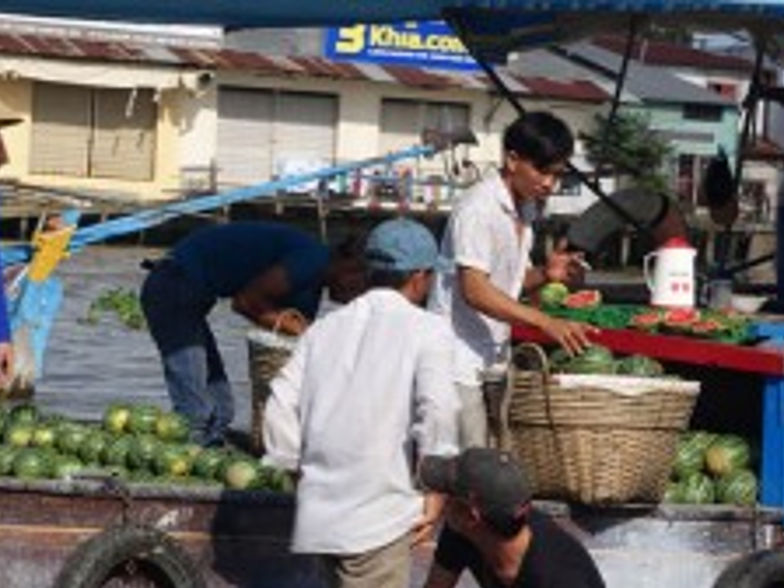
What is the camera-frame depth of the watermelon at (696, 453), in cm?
1118.8
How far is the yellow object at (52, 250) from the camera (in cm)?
1575.8
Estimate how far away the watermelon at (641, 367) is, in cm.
1062.1
